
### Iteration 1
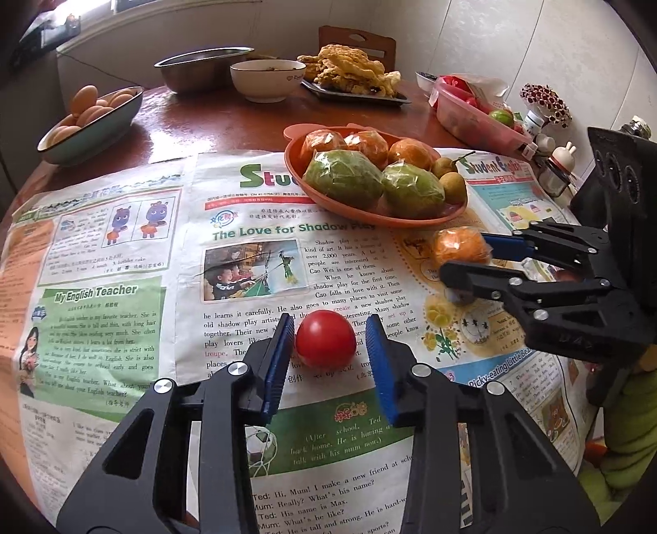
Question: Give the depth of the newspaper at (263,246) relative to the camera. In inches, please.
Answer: 6.1 in


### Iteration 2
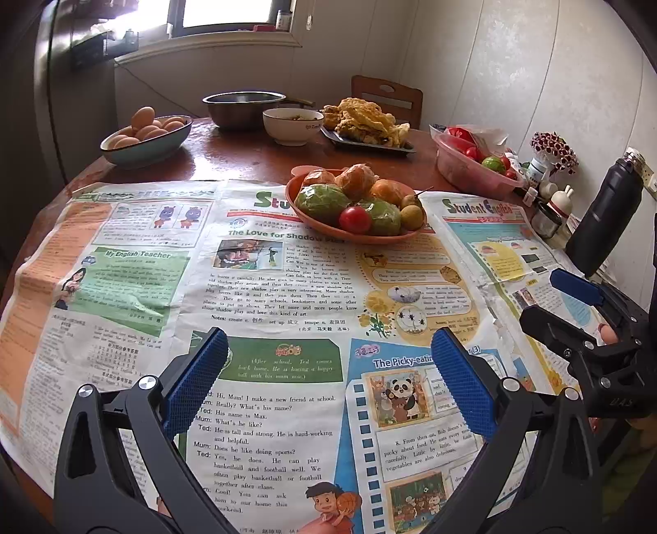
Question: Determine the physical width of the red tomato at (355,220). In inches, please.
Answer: 1.2 in

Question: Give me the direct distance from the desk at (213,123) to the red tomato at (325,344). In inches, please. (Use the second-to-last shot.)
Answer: 11.5 in

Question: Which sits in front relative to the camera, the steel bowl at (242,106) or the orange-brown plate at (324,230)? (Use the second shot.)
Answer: The orange-brown plate

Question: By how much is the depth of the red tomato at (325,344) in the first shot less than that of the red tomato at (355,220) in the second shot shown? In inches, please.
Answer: 4.6 in

